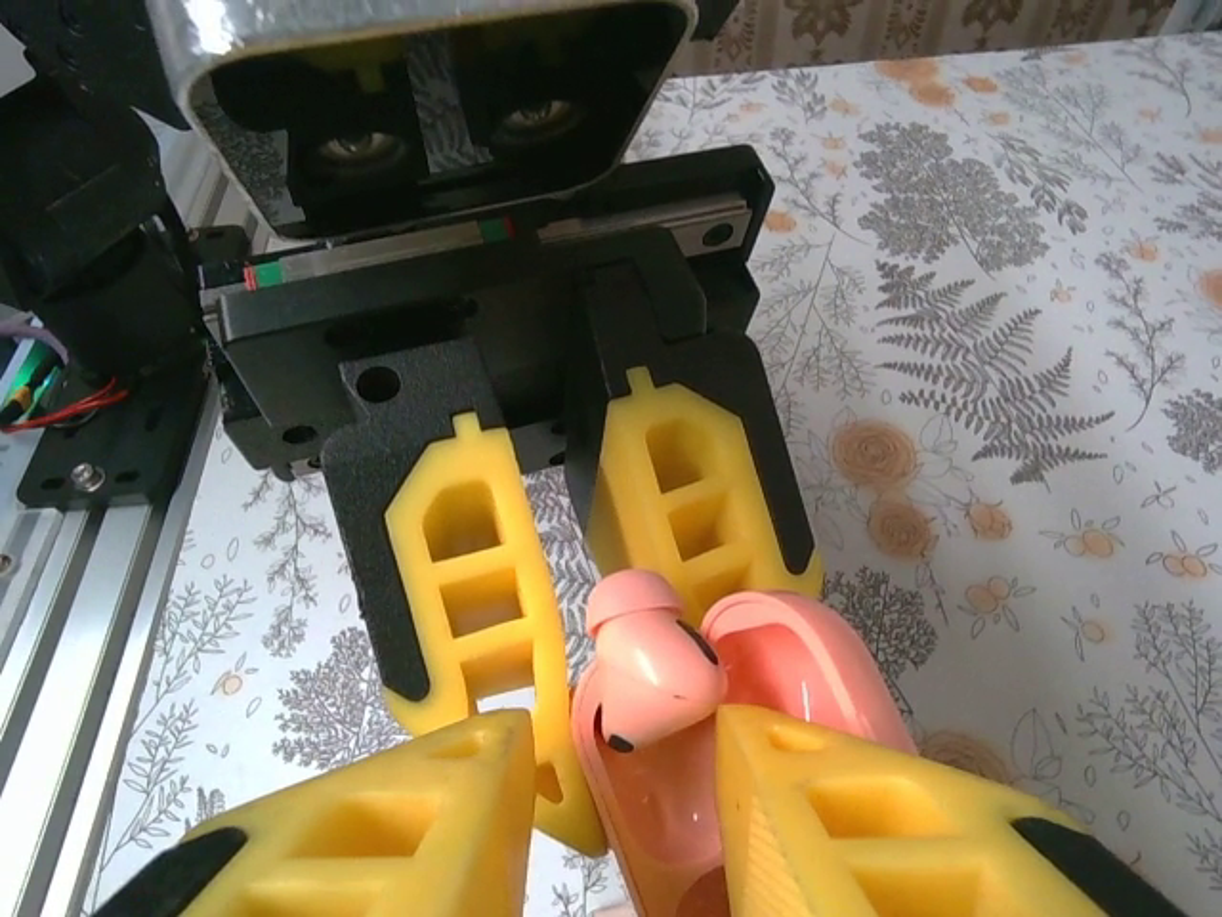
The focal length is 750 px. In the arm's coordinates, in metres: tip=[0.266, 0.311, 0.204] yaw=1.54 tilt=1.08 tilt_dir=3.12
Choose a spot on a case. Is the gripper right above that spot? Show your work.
Case: at (814, 660)
Spot straight below the gripper: (626, 742)
Offset right in the image ≈ 0.025 m
Offset up in the image ≈ 0.010 m
Image right, in the arm's axes = (cos(yaw), sin(yaw)) = (cos(1.54), sin(1.54)) = (0.031, 1.000)
Image up, in the arm's axes = (-sin(yaw), cos(yaw)) = (-1.000, 0.031)
Move = offset right * image right + offset up * image up = 0.025 * (0.031, 1.000) + 0.010 * (-1.000, 0.031) = (-0.009, 0.025) m
Goal = tip + move = (0.266, 0.311) + (-0.009, 0.025) = (0.257, 0.336) m
Distance to move = sqrt((-0.009)^2 + 0.025^2) = 0.027 m
Lined up (within 0.02 m)? 0.027 >= 0.02, so no
